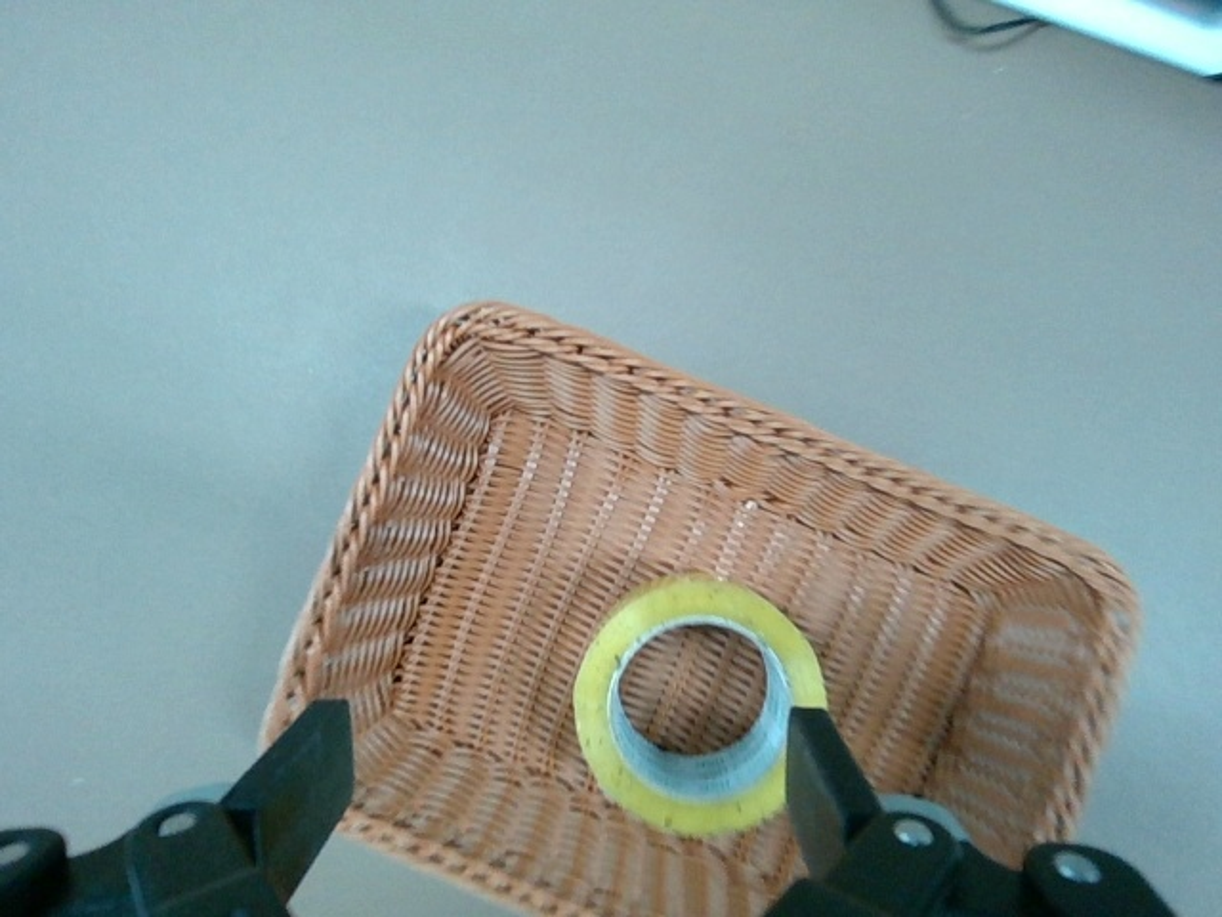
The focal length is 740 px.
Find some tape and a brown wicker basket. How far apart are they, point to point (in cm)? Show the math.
Tape: at (722, 791), depth ~ 33.3 cm
Brown wicker basket: at (548, 472), depth ~ 38.6 cm
Difference across the image ~ 16.6 cm
Depth difference = 38.6 - 33.3 = 5.3 cm
Total distance = sqrt(difference across the image**2 + depth difference**2) = sqrt(16.6**2 + 5.3**2) = 17.4 cm
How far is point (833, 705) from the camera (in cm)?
37.8
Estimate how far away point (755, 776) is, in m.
0.33
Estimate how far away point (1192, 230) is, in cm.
39.0
